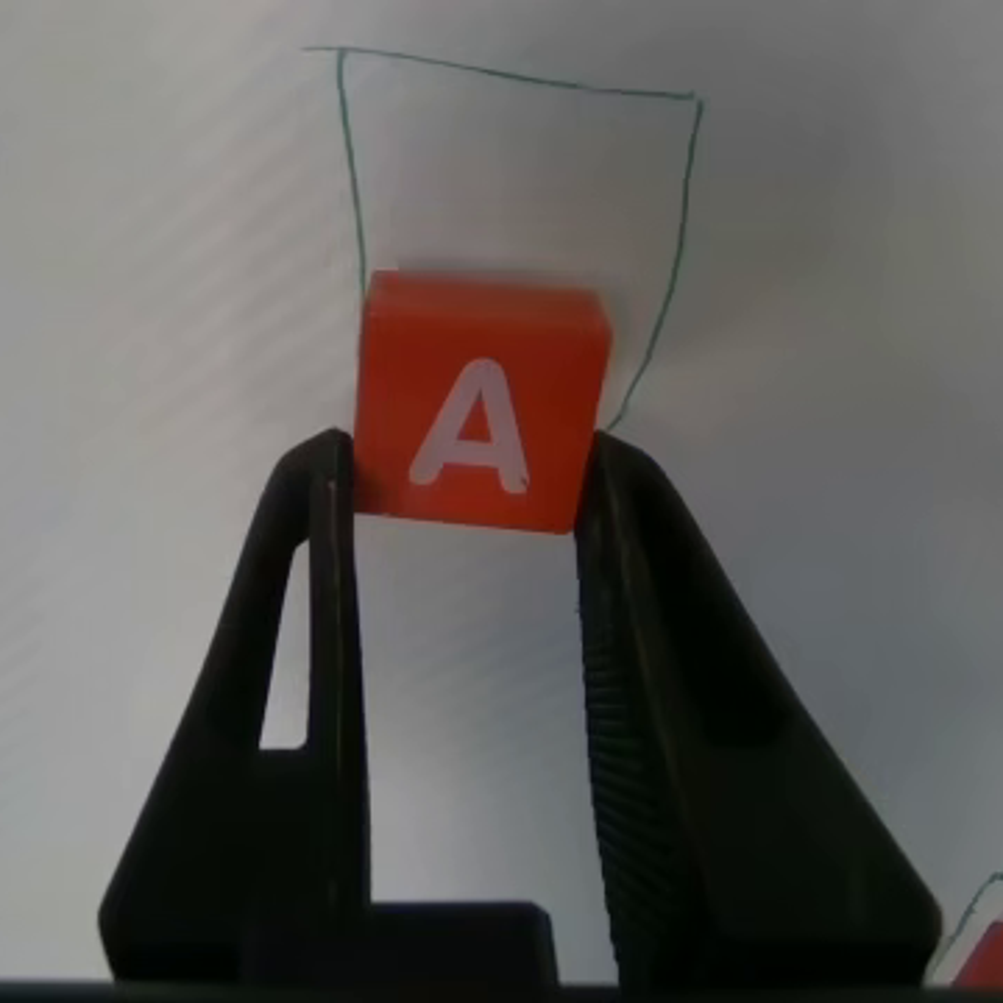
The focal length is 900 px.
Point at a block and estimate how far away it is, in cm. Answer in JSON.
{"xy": [483, 349], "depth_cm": 11.0}
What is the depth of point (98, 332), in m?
0.140
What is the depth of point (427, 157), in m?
0.124
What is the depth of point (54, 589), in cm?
16.2
